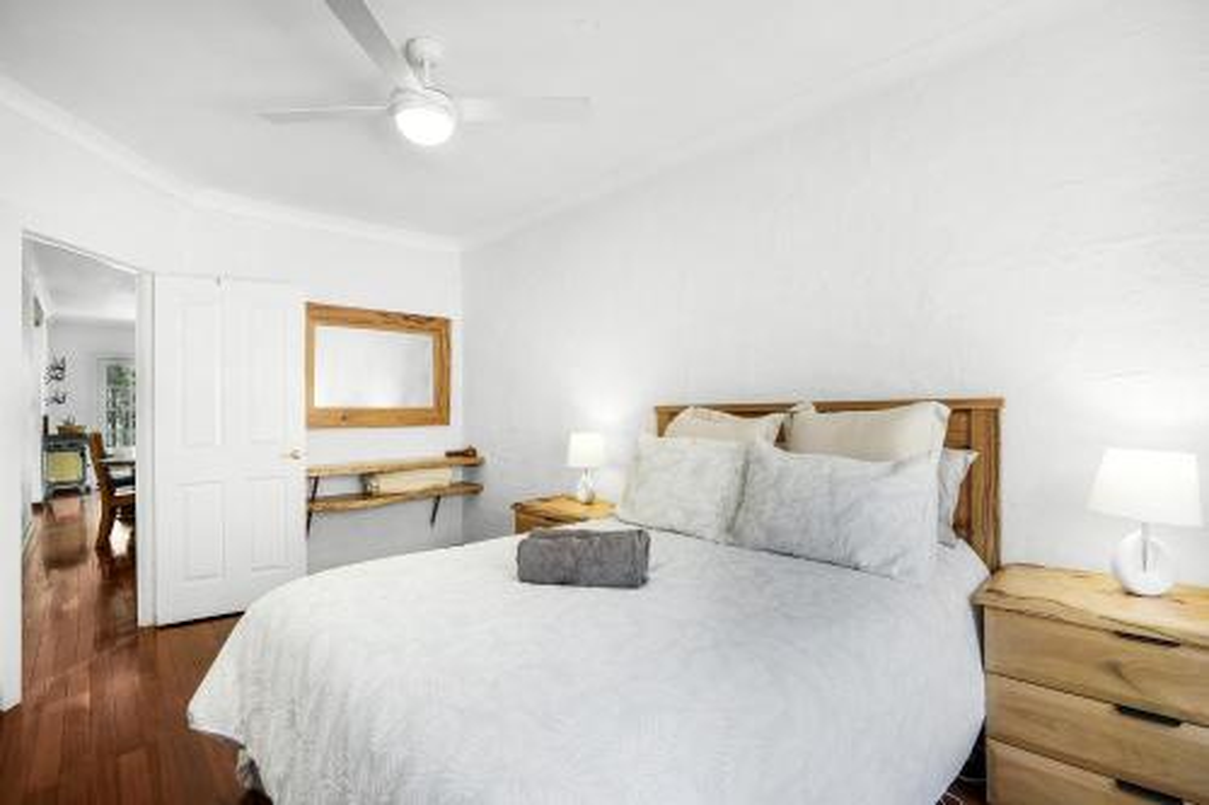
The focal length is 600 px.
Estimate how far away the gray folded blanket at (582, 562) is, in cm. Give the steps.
Edges: (515, 556), (650, 558)
Actual size ≈ 38.9 cm
Apparent size = √((650 − 515)² + (558 − 556)²) = 135 px
Depth = focal length × actual size / apparent size = 600 × 38.9 / 135 = 172.9 cm
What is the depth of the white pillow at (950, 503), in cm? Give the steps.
Edges: (963, 449), (940, 543)
Actual size ≈ 33.3 cm
Apparent size = √((963 − 940)² + (543 − 449)²) = 97 px
Depth = focal length × actual size / apparent size = 600 × 33.3 / 97 = 206.0 cm
